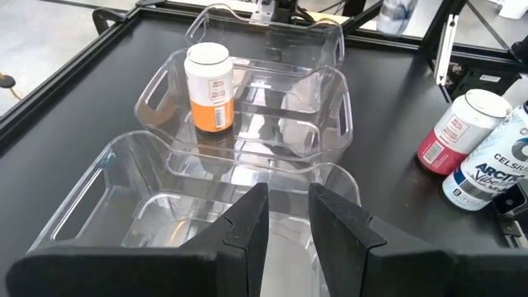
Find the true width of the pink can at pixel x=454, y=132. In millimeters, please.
About 58 mm
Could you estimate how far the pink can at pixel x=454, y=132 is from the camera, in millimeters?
About 358 mm
